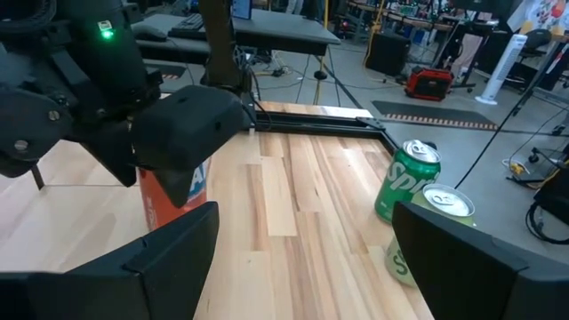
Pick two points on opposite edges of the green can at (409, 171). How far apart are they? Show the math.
Physical span ≈ 12.7 cm
Edge pixels: (374, 206), (434, 147)
Span in the image = √((434 − 374)² + (206 − 147)²) = 84 px
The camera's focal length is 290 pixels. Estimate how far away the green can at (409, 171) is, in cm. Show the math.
Distance from the camera = focal length × physical span ÷ span in the image = 290 × 12.7 ÷ 84 = 43.8 cm
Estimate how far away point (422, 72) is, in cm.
351.4
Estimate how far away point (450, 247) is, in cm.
7.6
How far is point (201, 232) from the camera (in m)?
0.088
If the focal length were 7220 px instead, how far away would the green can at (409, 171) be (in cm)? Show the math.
Distance from the camera = focal length × physical span ÷ span in the image = 7220 × 12.7 ÷ 84 = 1091.6 cm
